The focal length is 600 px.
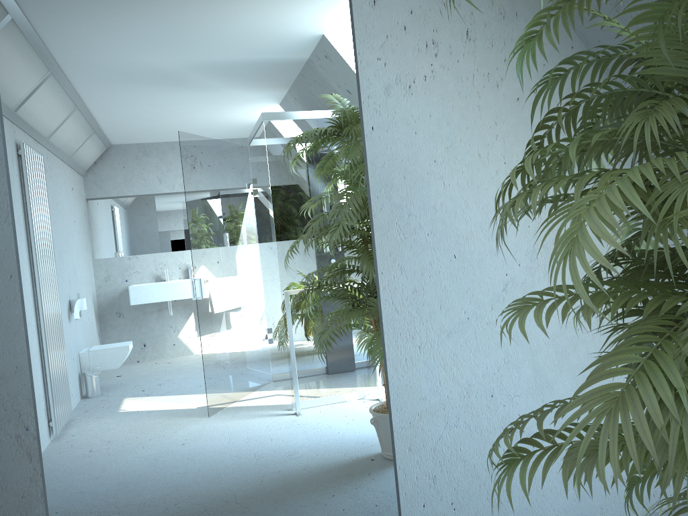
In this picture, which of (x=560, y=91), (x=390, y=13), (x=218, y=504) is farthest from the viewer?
(x=390, y=13)

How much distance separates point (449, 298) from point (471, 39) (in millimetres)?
918

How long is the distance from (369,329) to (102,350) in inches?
33.5

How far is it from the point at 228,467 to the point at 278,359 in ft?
1.24

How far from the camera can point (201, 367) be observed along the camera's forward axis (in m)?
1.89

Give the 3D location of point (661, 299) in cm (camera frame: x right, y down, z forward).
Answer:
(54, 7, 101)

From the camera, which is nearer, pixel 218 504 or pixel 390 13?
pixel 218 504

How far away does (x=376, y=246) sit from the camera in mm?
2022

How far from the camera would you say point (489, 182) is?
2.13m

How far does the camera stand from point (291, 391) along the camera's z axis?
6.45 feet

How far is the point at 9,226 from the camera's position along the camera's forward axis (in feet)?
5.69

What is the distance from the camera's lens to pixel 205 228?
1.89 metres

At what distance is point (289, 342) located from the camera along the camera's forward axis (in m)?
1.96

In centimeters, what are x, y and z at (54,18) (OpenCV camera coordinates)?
(-86, -71, 178)

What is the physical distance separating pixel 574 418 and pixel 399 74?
1.46 metres

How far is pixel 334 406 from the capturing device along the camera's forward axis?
2.00m

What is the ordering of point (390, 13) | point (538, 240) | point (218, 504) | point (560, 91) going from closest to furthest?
point (560, 91), point (218, 504), point (390, 13), point (538, 240)

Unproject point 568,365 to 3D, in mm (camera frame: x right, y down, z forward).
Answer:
(834, 401, 2217)

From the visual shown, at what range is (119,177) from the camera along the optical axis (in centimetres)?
182

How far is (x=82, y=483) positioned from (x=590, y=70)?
88.4 inches

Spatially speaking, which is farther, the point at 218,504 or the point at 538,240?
the point at 538,240

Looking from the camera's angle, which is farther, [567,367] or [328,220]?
[567,367]

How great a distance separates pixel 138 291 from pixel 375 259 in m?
0.77
